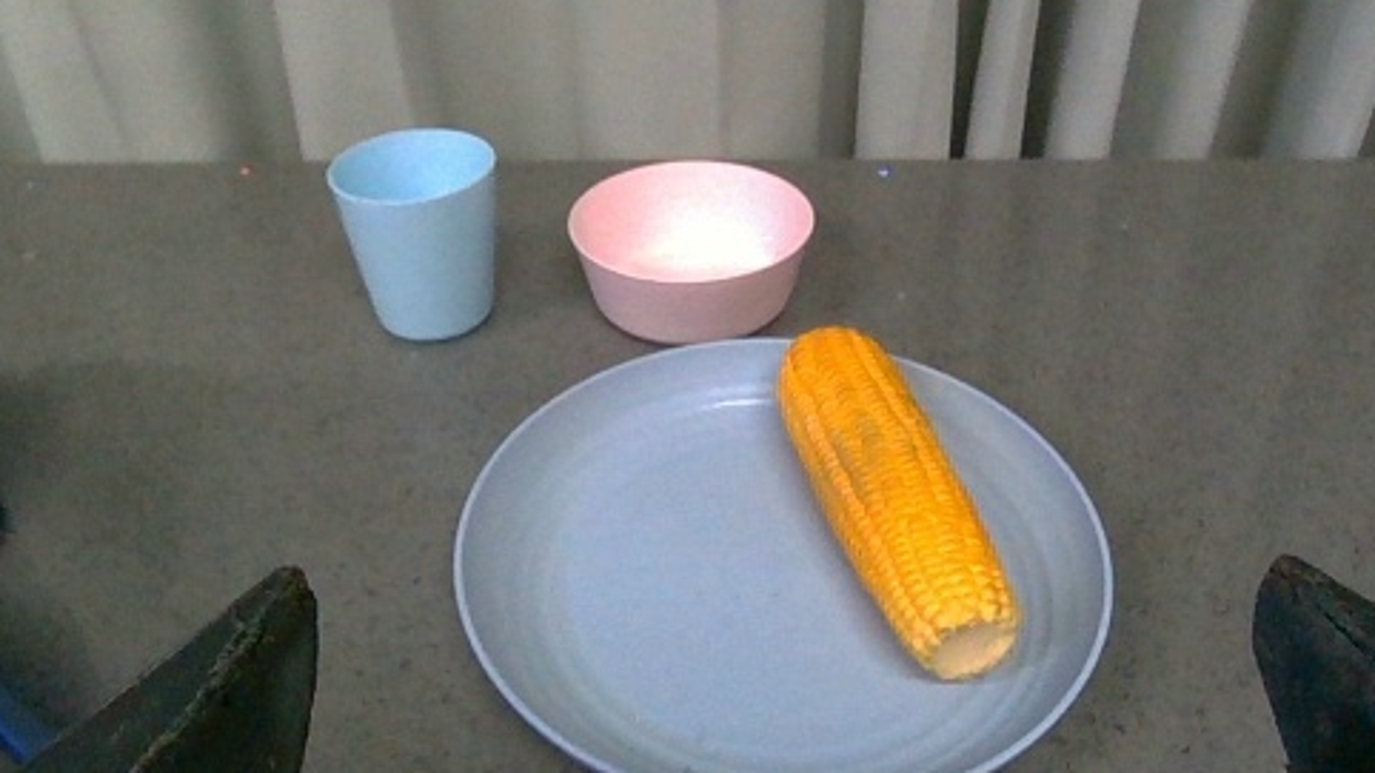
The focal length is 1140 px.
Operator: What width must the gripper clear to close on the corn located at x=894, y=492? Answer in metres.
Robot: 0.049 m.
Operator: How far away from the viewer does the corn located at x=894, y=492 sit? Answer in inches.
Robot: 15.2 in.
